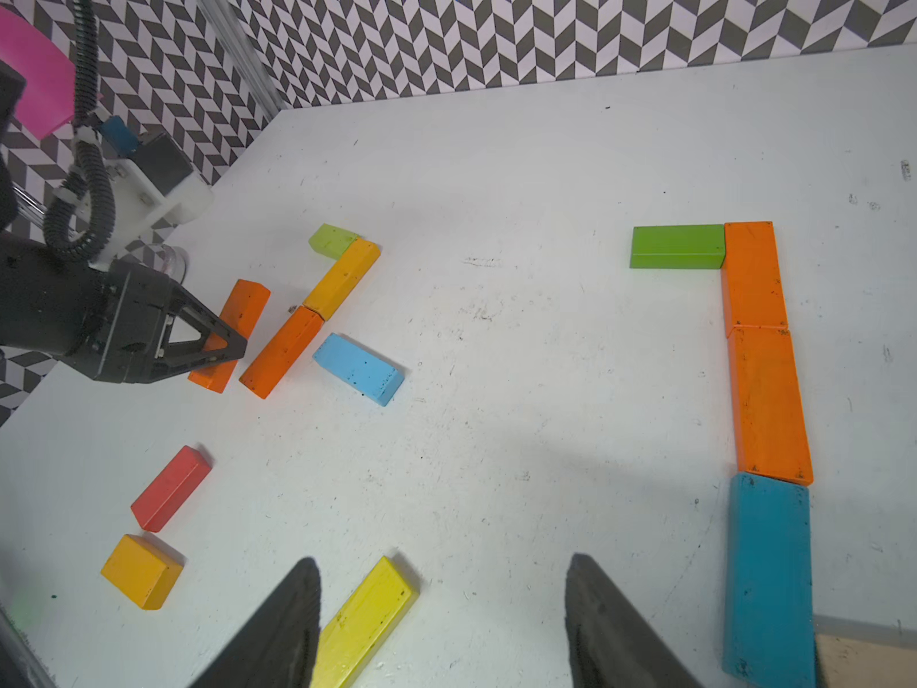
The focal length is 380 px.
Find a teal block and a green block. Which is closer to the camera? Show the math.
Teal block: at (767, 571), depth ≈ 17.8 cm
Green block: at (676, 246), depth ≈ 28.1 cm
Compare the depths: 17.8 < 28.1
Closer to the camera: teal block
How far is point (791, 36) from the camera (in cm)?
36.7
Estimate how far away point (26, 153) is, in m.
0.49
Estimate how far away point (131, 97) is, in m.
0.58
